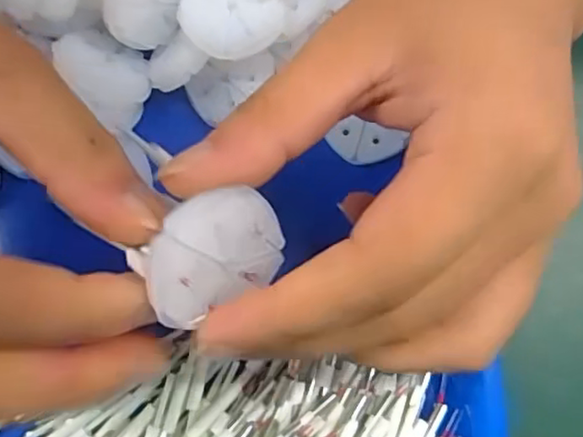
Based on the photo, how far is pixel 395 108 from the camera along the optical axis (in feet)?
0.518

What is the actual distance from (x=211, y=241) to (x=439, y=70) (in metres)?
0.068

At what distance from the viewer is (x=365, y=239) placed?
5.53 inches

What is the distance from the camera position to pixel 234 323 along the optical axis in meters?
0.148

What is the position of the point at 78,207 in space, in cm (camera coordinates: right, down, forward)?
(-5.1, -0.3, 15.5)

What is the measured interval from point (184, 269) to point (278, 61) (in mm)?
130

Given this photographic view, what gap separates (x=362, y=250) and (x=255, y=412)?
0.355ft

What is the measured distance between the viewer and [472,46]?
0.147 meters

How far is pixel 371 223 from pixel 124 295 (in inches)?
2.44

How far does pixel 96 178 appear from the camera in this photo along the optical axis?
0.157 m

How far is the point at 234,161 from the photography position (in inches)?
5.93

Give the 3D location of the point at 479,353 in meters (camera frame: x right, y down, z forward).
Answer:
(0.050, 0.036, 0.166)

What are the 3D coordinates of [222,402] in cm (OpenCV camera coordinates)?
(-2.5, 6.7, 23.1)

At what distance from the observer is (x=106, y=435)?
0.238 m

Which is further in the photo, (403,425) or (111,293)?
(403,425)

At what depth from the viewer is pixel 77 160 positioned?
15.6cm

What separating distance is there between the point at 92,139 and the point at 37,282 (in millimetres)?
38

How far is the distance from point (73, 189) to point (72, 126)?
0.016m

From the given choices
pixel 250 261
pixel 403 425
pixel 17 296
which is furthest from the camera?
pixel 403 425

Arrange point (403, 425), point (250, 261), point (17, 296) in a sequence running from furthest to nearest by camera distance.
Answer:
point (403, 425) > point (250, 261) > point (17, 296)

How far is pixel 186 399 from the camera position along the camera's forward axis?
234 millimetres
